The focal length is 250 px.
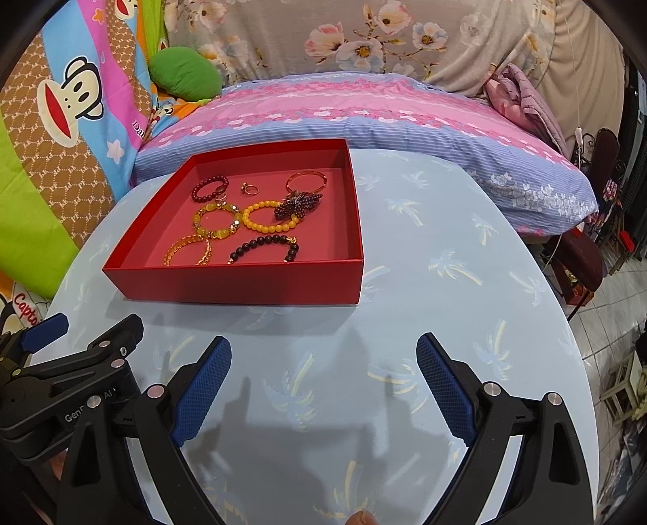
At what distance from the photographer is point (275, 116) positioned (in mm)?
474

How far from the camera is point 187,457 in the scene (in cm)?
11.9

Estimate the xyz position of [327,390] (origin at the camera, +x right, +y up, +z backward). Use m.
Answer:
(0.002, -0.080, -0.156)

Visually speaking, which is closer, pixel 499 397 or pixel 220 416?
pixel 499 397

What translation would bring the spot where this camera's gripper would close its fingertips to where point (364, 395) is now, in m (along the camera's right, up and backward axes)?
(0.026, -0.047, -0.023)

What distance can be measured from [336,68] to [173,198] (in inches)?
42.05

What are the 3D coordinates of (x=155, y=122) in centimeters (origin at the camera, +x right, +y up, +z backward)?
(-48.3, 42.5, -49.6)

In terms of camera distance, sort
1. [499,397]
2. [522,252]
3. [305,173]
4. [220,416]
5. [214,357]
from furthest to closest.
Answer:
[305,173] > [522,252] > [220,416] > [214,357] > [499,397]

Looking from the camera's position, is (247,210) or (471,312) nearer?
(471,312)

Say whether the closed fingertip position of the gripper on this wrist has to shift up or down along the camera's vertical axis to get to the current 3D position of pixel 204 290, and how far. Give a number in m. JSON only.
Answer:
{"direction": "up", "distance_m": 0.022}

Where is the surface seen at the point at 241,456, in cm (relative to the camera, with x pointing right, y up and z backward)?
(-5.5, -12.2, -12.5)

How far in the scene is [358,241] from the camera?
18.2 centimetres

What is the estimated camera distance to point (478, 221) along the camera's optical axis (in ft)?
0.870

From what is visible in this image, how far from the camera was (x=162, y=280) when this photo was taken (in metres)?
0.176

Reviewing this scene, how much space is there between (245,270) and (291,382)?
0.274 ft

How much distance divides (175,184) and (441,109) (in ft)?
2.392

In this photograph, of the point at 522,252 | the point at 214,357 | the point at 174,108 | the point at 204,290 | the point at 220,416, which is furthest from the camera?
the point at 174,108

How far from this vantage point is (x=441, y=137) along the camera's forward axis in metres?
0.408

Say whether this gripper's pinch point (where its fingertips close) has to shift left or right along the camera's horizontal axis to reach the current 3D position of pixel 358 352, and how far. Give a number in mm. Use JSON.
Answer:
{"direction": "right", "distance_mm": 23}

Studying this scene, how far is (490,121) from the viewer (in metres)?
0.591

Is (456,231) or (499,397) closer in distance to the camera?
(499,397)

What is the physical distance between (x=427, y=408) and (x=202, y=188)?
1.291ft

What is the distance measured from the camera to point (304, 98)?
603 millimetres

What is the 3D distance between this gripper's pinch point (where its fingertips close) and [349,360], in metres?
0.051

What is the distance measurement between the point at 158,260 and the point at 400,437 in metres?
0.290

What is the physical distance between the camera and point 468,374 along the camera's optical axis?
7.0 cm

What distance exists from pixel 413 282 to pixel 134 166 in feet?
2.054
